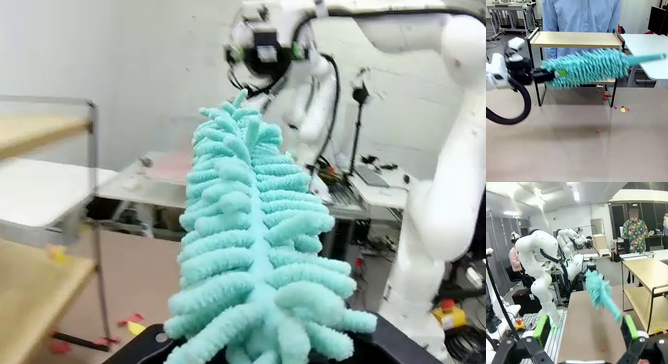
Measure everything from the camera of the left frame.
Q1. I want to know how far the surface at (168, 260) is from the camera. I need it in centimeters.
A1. Depth: 75.5 cm.

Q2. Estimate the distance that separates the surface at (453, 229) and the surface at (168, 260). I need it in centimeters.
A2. Looks like 58.5 cm.

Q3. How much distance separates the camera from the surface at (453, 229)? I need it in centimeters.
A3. Roughly 52.8 cm from the viewpoint.

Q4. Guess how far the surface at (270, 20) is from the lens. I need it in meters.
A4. I'd say 0.621 m.

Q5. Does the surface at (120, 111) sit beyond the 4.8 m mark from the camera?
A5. no

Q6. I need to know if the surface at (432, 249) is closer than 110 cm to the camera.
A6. yes

